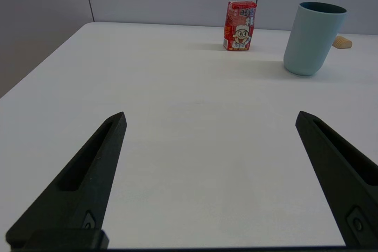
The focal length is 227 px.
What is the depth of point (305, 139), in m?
0.113
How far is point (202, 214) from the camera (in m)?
0.194
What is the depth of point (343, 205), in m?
0.082
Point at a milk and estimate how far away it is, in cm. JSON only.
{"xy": [239, 25], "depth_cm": 43.5}
